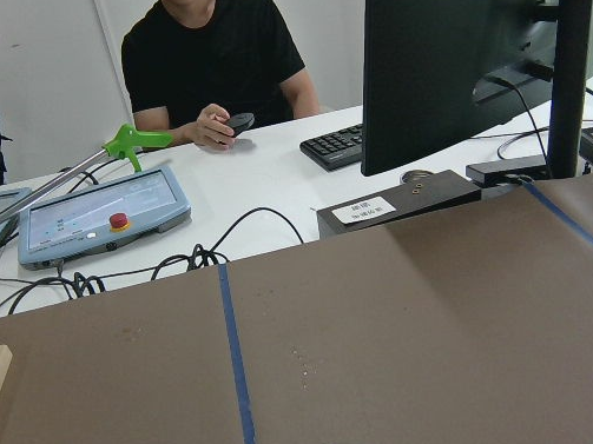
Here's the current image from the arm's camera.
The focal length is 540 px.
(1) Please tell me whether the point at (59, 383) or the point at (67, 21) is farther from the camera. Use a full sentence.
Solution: Comparing how far the point at (59, 383) and the point at (67, 21) are from the camera, the farther is the point at (67, 21).
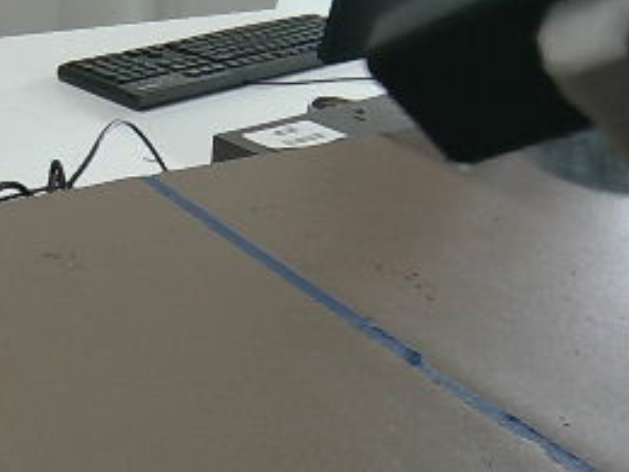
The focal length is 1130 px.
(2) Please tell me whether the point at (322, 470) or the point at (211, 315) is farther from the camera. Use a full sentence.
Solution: Comparing how far the point at (322, 470) and the point at (211, 315) are from the camera, the farther is the point at (211, 315).
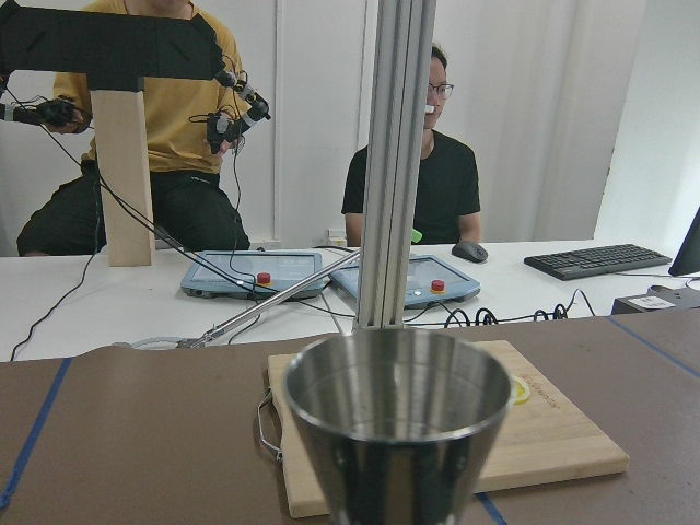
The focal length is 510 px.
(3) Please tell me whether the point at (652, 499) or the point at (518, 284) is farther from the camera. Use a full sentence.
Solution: Comparing how far the point at (652, 499) and the point at (518, 284) are from the camera, the farther is the point at (518, 284).
